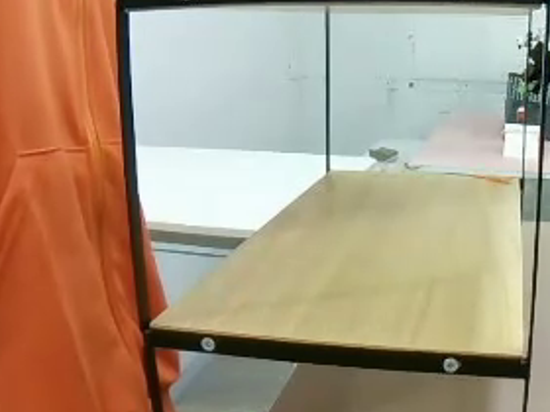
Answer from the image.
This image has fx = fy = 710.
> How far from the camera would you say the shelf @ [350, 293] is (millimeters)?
412mm or so.
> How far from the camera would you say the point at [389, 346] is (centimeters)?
The point at [389, 346] sits about 34.2cm away.
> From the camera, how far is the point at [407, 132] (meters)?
The point at [407, 132] sits about 3.606m away.
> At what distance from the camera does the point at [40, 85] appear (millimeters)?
About 540mm.
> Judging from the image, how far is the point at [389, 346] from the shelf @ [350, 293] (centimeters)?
I get 7.3cm.
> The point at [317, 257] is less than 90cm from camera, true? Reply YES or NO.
YES.
